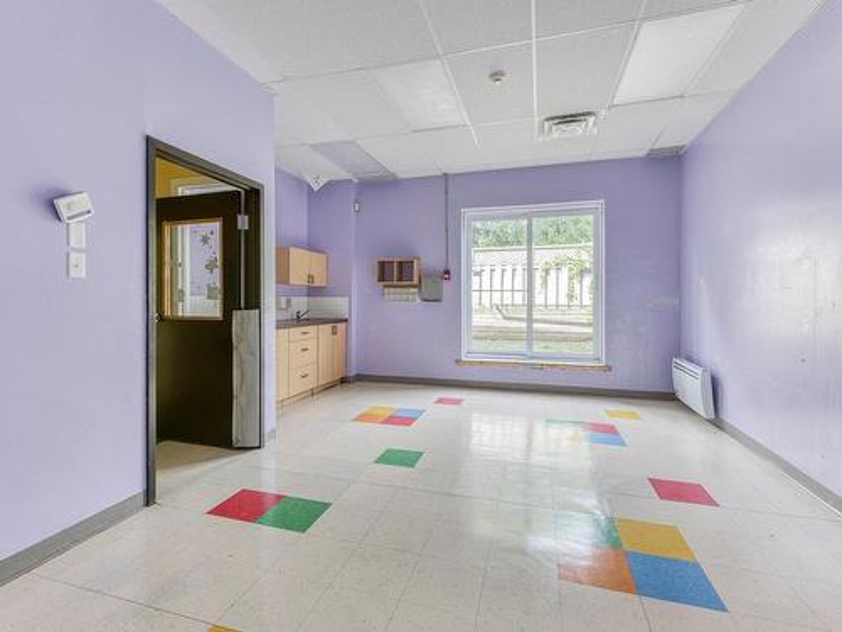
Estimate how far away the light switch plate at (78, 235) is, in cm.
199.9
